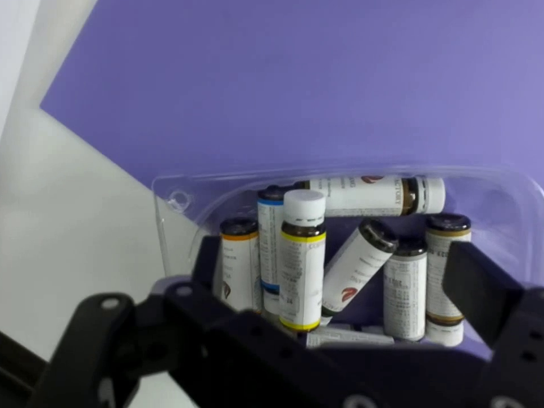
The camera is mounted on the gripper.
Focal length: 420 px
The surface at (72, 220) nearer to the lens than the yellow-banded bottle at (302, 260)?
Nope
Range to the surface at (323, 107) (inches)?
9.4 in
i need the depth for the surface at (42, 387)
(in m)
0.079 m
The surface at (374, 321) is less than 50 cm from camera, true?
Yep
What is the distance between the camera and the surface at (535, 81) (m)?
0.229 m
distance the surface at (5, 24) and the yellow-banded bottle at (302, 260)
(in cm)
20.0 cm
